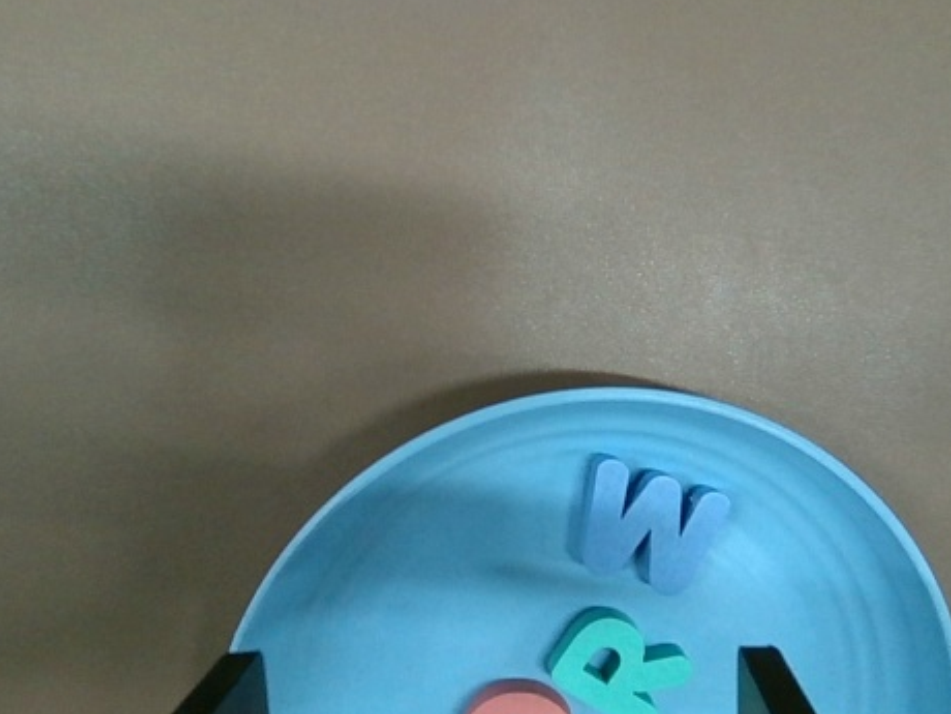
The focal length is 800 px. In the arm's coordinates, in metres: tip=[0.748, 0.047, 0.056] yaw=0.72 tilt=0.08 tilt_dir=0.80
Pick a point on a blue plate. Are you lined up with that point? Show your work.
Blue plate: pixel (431, 586)
Spot straight below the gripper: (498, 569)
Gap right in the picture ≈ -0.018 m
Gap up in the picture ≈ -0.004 m
Picture right, in the arm's axes = (cos(yaw), sin(yaw)) = (cos(0.72), sin(0.72)) = (0.752, 0.659)
Picture up, in the arm's axes = (-sin(yaw), cos(yaw)) = (-0.659, 0.752)
Move = gap right × picture right + gap up × picture up = -0.018 × (0.752, 0.659) + (-0.004) × (-0.659, 0.752) = (-0.011, -0.015) m
Target = tip + move = (0.748, 0.047) + (-0.011, -0.015) = (0.737, 0.032) m
Length of the move = √((-0.011)² + (-0.015)²) = 0.019 m
Lined up (within 0.02 m)? 0.019 < 0.02, so yes
